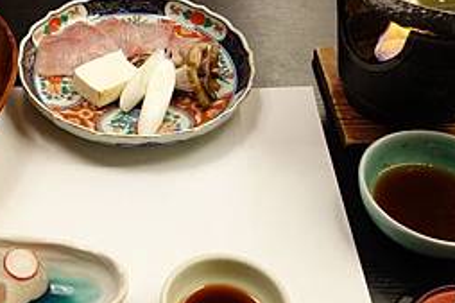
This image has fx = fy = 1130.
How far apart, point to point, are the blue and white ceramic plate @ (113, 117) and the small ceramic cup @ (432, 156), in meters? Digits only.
0.19
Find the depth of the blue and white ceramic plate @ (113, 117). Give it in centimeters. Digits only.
69
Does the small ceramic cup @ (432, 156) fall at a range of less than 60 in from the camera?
Yes.
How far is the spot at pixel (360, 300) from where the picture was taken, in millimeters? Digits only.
582
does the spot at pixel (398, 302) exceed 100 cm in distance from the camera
No.
